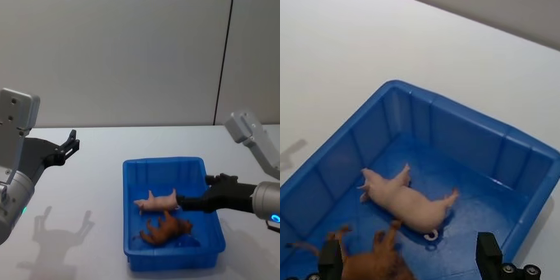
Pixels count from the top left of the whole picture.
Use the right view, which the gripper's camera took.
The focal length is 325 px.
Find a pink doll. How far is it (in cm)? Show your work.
Position in the image: (406, 202)
Edges: (363, 174), (446, 215)
Size in the image = sqrt((446 - 363)^2 + (215 - 174)^2) = 93 px
Actual size ≈ 9.3 cm
Distance from the camera = focal length * actual size / size in the image = 325 * 9.3 / 93 = 32.5 cm
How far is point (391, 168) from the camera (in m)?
0.345
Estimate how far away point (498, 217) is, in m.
0.304
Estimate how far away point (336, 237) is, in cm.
30.5
